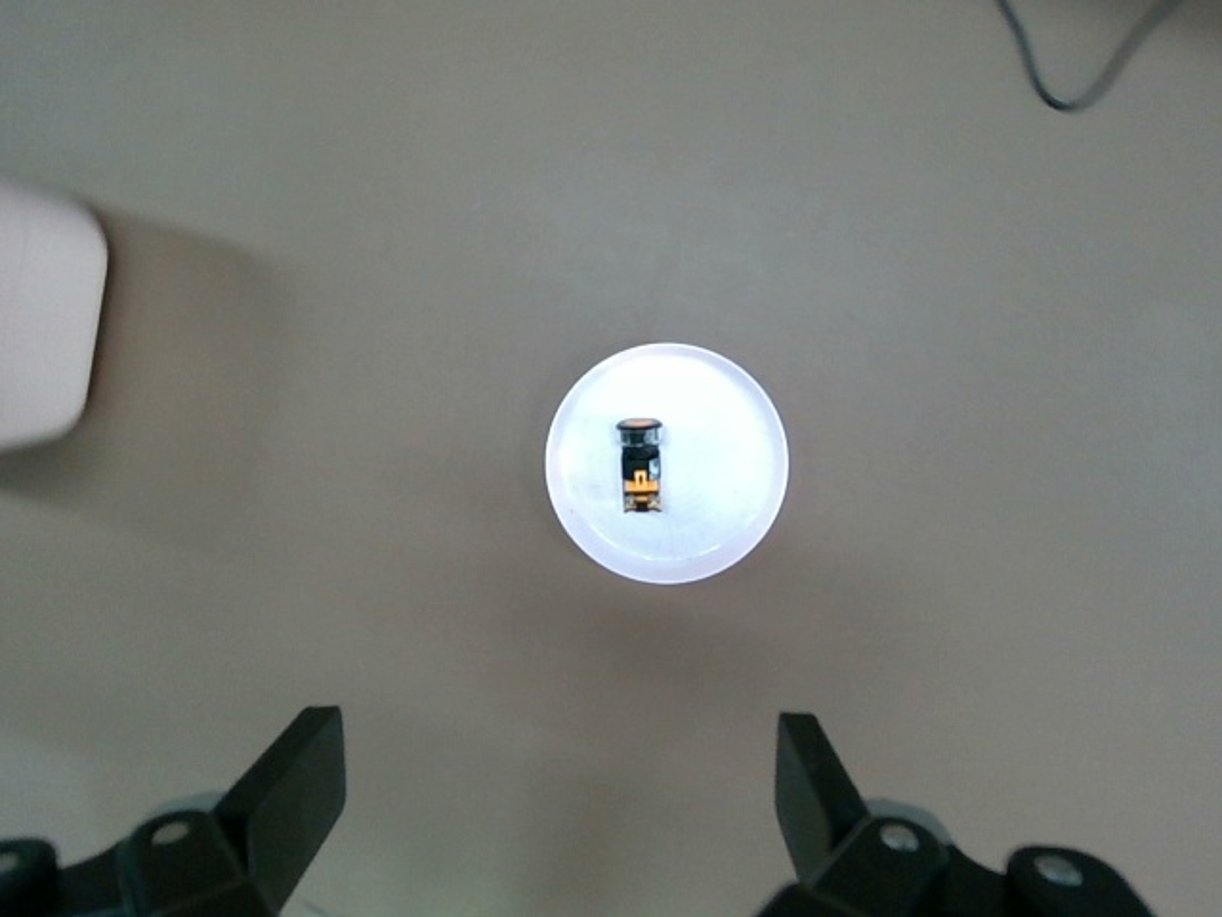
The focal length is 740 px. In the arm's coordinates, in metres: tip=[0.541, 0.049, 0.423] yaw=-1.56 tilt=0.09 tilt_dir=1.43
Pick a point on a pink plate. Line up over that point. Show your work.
Pink plate: at (724, 501)
Where the gripper would land: (642, 488)
Gap right in the picture ≈ 0.063 m
Gap up in the picture ≈ -0.016 m
Picture right, in the arm's axes = (cos(yaw), sin(yaw)) = (cos(-1.56), sin(-1.56)) = (0.011, -1.000)
Picture up, in the arm's axes = (-sin(yaw), cos(yaw)) = (1.000, 0.011)
Move = gap right · picture right + gap up · picture up = 0.063 · (0.011, -1.000) + (-0.016) · (1.000, 0.011) = (-0.015, -0.063) m
Goal = tip + move = (0.541, 0.049) + (-0.015, -0.063) = (0.526, -0.014) m
Distance to move = √((-0.015)² + (-0.063)²) = 0.065 m
Already lined up (within 0.02 m)? 0.065 ≥ 0.02, so no
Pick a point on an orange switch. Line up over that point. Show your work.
Orange switch: at (640, 465)
Where the gripper would land: (642, 488)
Gap right in the picture ≈ -0.001 m
Gap up in the picture ≈ 0.017 m
Picture right, in the arm's axes = (cos(yaw), sin(yaw)) = (cos(-1.56), sin(-1.56)) = (0.011, -1.000)
Picture up, in the arm's axes = (-sin(yaw), cos(yaw)) = (1.000, 0.011)
Move = gap right · picture right + gap up · picture up = -0.001 · (0.011, -1.000) + 0.017 · (1.000, 0.011) = (0.017, 0.001) m
Goal = tip + move = (0.541, 0.049) + (0.017, 0.001) = (0.558, 0.050) m
Distance to move = √(0.017² + 0.001²) = 0.017 m
Already lined up (within 0.02 m)? 0.017 < 0.02, so yes
